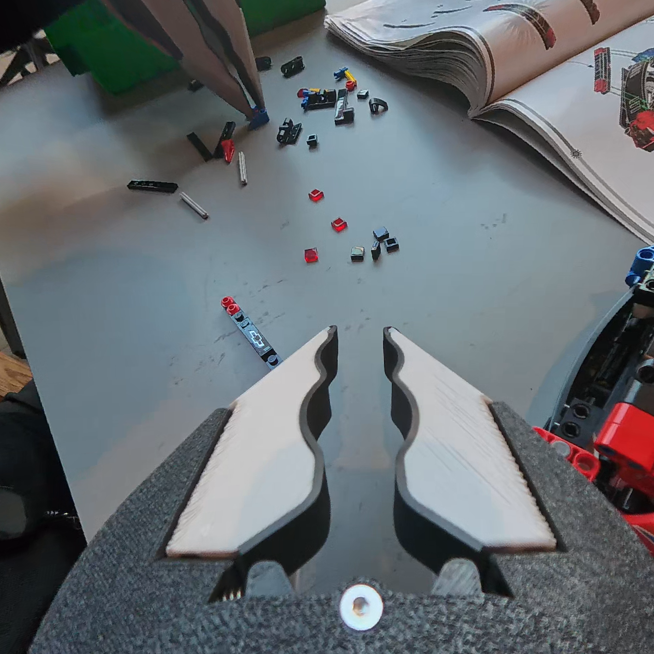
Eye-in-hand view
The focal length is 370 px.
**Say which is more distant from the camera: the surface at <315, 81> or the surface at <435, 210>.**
The surface at <315, 81>

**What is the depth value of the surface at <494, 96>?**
271 millimetres

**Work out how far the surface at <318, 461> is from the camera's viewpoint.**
77 millimetres

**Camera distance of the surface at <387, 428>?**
170 millimetres

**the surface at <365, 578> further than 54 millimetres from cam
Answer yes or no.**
Yes

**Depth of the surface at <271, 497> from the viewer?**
70 millimetres

